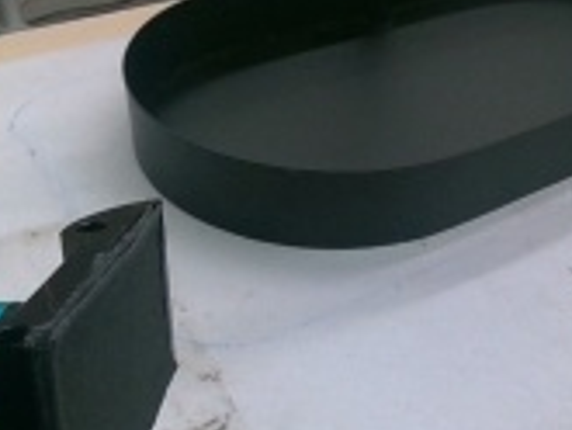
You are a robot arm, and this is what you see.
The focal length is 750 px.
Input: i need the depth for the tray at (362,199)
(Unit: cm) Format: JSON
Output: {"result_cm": 22.6}
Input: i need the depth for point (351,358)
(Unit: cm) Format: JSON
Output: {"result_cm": 19.9}
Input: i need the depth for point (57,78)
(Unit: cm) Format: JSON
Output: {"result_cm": 33.2}
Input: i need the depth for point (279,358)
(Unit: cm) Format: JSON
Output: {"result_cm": 20.0}
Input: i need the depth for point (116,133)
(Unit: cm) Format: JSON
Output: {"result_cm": 29.4}
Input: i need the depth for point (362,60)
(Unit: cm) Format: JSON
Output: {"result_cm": 33.6}
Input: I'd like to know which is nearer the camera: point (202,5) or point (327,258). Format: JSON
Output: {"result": "point (327,258)"}
